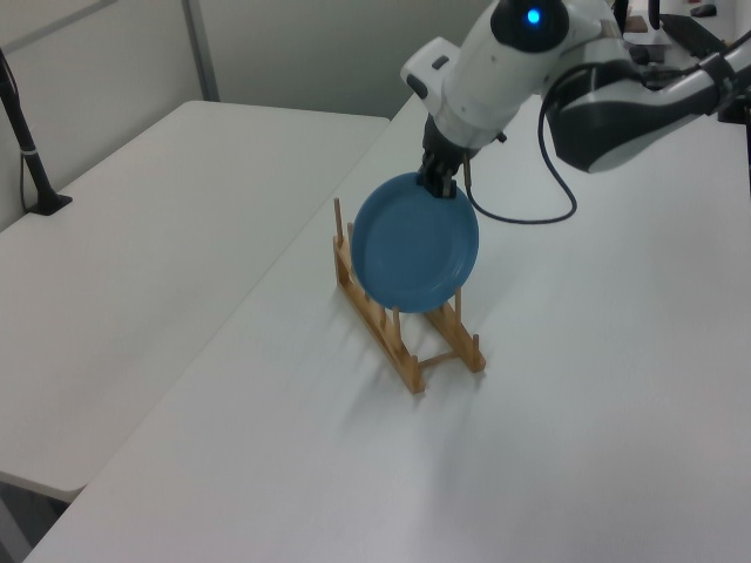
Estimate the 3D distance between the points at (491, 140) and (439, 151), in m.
0.07
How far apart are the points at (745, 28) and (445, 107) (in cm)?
29.9
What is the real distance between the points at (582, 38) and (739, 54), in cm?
15.0
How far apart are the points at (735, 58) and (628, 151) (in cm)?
13.1
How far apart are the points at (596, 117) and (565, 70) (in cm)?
6.0
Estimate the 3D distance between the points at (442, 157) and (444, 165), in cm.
1.8
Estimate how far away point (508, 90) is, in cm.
69.0
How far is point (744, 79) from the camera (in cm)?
68.3
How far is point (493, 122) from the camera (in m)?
0.75
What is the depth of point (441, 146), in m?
0.83
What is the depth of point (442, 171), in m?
0.88
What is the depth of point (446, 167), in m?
0.87
